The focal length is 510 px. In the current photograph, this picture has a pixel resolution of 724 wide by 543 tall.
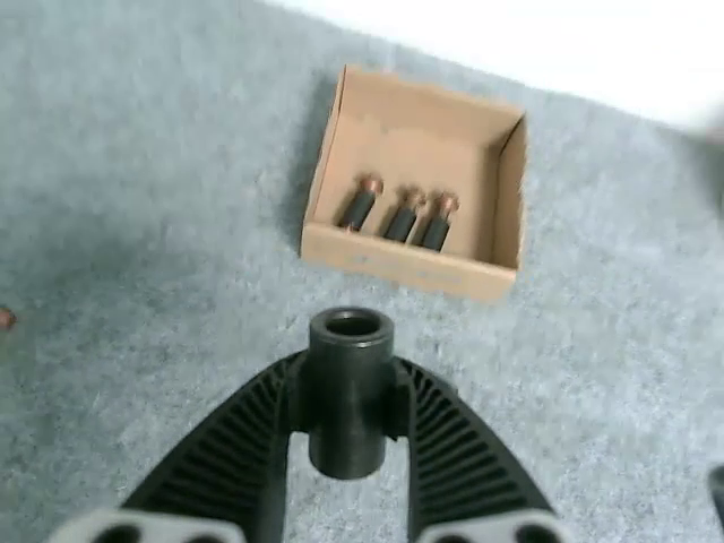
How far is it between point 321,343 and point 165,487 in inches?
1.52

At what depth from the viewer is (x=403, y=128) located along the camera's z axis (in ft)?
1.470

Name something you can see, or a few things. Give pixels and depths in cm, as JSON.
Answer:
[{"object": "cardboard box", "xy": [499, 181], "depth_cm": 43.9}, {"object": "black sleeve", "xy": [350, 390], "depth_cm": 10.6}]

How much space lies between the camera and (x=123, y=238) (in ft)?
1.212

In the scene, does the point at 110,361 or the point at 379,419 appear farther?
the point at 110,361

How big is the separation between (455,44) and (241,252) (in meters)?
0.285

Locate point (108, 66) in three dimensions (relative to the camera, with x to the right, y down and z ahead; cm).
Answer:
(-22.2, -17.2, 42.7)

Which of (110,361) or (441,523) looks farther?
(110,361)

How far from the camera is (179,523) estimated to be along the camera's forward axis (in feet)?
0.240

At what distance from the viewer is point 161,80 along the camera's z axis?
43.0 cm

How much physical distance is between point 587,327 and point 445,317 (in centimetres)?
11.5

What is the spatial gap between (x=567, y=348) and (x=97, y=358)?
1.090 feet

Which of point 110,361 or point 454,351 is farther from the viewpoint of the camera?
point 454,351

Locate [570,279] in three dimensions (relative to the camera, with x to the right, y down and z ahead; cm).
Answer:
(16.0, 0.6, 41.7)

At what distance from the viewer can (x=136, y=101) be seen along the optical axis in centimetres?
41.8

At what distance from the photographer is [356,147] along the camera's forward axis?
1.423ft

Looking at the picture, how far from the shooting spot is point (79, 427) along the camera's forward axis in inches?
12.41

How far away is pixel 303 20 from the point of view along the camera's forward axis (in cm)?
48.2
